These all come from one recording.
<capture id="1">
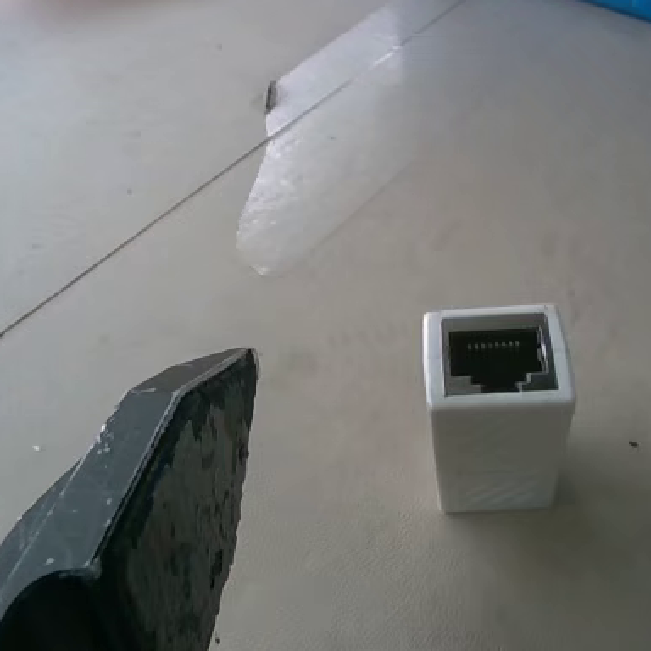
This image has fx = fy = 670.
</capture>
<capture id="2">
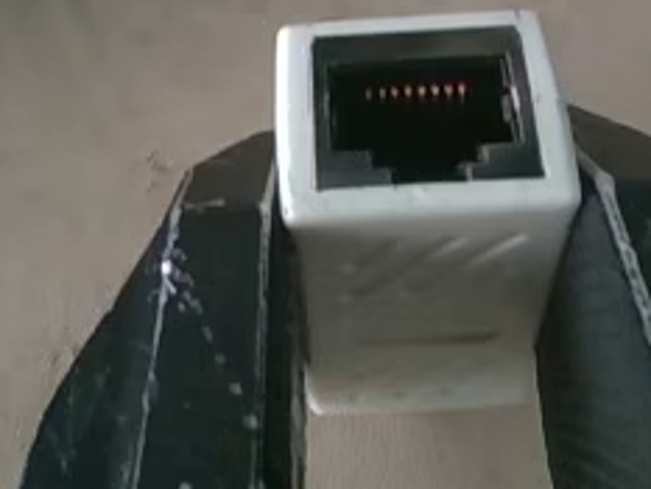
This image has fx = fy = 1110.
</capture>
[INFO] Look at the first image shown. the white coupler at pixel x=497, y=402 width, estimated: 2 cm
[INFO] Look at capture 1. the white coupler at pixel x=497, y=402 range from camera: 10 cm
